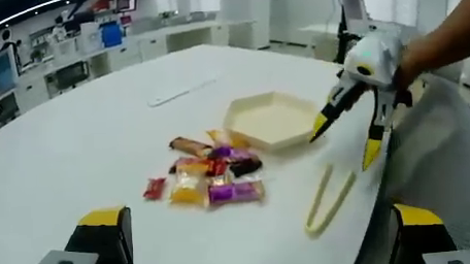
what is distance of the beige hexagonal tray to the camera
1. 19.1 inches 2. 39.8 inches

1. 19.1 inches

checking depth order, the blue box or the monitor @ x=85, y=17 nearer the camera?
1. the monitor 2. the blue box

2. the blue box

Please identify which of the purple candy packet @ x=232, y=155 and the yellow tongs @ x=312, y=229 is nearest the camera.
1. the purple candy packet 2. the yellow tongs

2. the yellow tongs

